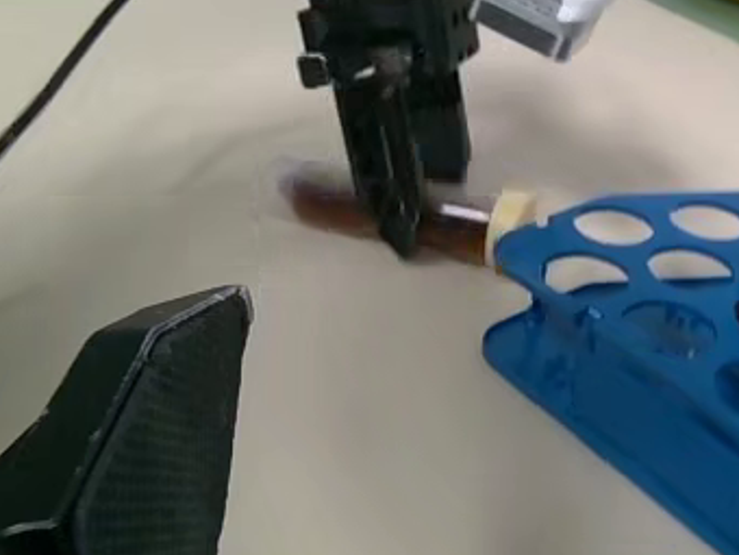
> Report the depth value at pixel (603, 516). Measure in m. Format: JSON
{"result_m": 0.237}
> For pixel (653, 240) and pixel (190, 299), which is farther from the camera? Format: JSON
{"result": "pixel (653, 240)"}
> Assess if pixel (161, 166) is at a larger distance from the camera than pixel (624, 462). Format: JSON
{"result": true}
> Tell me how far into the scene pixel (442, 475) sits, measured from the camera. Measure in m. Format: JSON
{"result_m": 0.250}
